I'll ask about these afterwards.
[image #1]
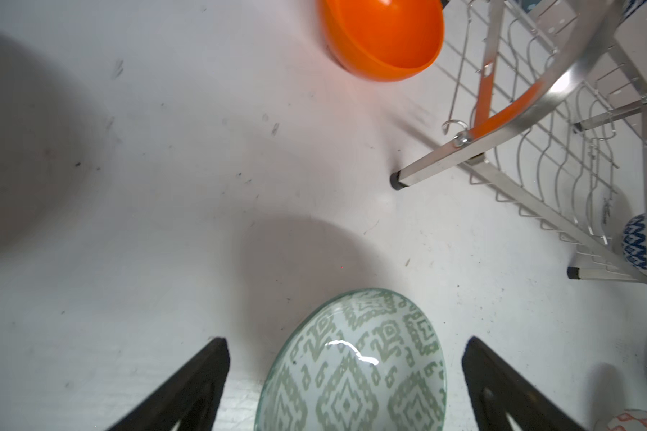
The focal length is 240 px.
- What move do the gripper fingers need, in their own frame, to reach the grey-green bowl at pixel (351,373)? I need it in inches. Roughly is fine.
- right by 0 inches, then down by 4 inches, then forward by 2 inches
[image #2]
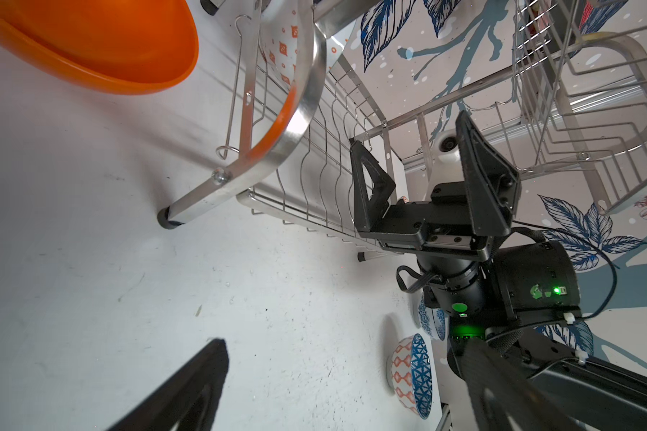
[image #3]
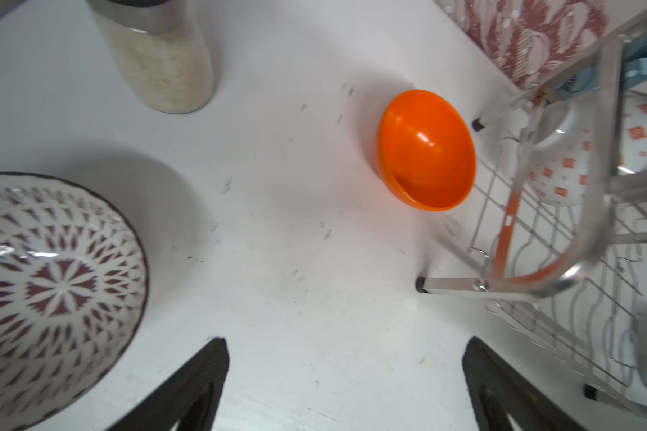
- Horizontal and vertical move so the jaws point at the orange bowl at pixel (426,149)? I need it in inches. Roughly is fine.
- right by 4 inches, then up by 1 inch
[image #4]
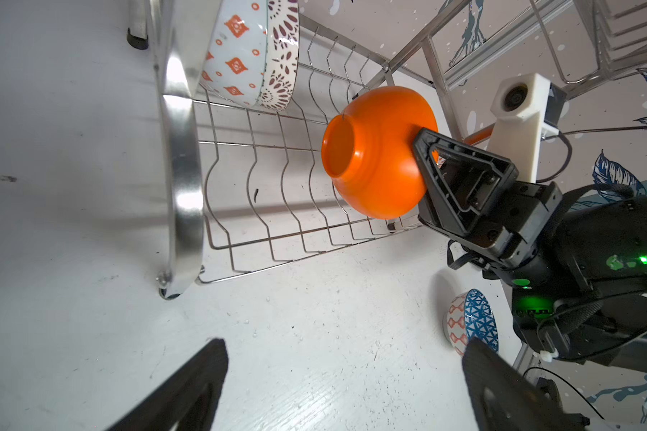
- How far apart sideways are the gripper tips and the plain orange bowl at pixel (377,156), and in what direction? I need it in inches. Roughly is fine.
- right by 1 inch
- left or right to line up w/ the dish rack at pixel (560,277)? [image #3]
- right
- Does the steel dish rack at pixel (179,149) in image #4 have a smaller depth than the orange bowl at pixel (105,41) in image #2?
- yep
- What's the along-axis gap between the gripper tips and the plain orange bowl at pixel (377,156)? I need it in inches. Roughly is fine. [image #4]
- 5 inches
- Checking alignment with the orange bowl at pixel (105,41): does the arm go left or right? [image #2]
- left
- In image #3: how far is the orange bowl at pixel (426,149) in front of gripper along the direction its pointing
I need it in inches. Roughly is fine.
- 8 inches
